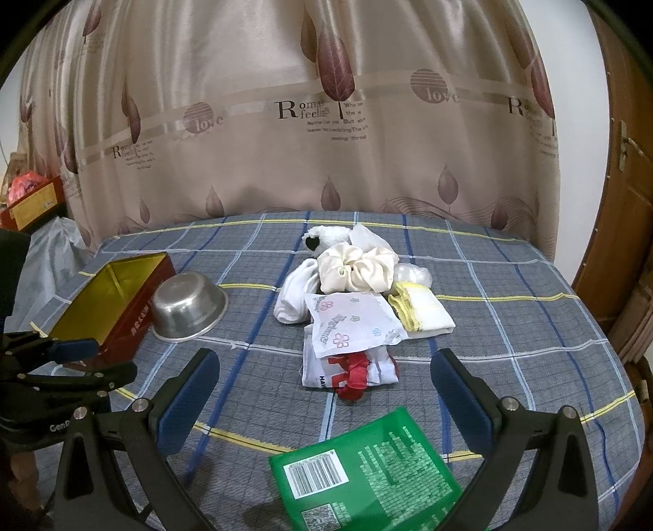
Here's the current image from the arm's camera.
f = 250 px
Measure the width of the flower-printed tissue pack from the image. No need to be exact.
Roughly 8 centimeters.
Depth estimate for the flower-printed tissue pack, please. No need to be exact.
Depth: 22 centimeters.
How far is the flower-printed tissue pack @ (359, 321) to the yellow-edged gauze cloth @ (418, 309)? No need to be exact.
They're about 9 centimeters apart.
